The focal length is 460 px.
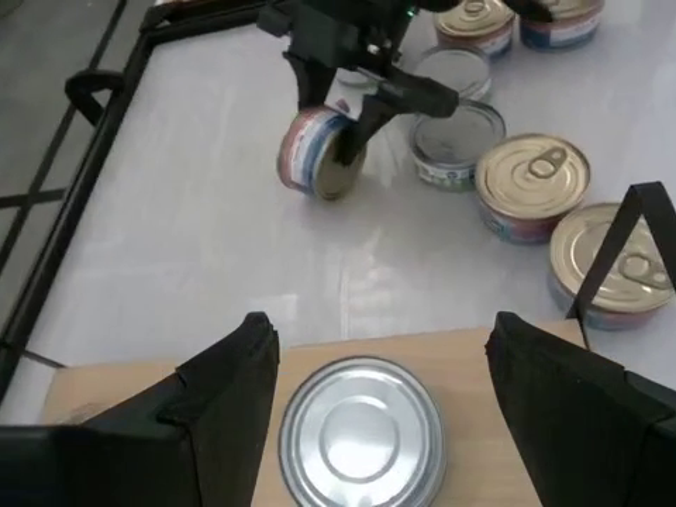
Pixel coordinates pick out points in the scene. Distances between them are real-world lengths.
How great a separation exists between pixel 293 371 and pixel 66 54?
317.2 cm

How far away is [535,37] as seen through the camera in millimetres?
485

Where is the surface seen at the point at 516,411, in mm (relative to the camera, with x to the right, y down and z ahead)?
(36, 32, 90)

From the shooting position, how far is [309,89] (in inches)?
15.96

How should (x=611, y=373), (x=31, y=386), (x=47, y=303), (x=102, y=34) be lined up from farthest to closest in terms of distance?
(x=102, y=34) > (x=47, y=303) > (x=31, y=386) > (x=611, y=373)

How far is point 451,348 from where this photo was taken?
1.030ft

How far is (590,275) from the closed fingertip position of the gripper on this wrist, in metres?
0.19

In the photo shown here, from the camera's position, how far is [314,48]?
35.7 centimetres

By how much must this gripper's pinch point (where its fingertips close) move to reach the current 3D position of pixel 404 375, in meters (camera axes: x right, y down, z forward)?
(0.026, 0.046, 0.138)

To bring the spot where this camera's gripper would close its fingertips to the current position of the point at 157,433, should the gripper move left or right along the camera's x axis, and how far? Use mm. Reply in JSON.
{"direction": "left", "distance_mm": 33}

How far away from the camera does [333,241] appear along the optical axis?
437 millimetres

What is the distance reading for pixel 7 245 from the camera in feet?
6.45

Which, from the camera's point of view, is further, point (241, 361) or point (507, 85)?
point (507, 85)

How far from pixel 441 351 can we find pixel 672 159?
0.27 m

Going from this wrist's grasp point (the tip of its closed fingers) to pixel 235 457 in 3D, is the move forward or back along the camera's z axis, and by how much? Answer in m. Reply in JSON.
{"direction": "back", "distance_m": 0.034}

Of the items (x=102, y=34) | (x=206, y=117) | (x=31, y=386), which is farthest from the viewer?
(x=102, y=34)

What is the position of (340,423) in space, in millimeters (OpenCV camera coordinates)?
(1, 90, 240)

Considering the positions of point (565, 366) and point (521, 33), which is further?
point (521, 33)

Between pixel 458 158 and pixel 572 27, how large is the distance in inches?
8.17

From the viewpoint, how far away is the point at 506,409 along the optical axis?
94mm

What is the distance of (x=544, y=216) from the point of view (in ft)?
1.13

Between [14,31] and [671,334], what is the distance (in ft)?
13.26

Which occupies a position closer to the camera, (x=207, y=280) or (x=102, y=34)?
(x=207, y=280)

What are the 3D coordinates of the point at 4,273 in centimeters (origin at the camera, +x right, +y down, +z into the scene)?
(-138.1, 8.5, 187.8)

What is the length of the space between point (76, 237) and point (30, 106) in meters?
2.59

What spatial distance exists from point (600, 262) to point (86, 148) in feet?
2.03

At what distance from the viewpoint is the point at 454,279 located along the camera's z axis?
1.260 feet
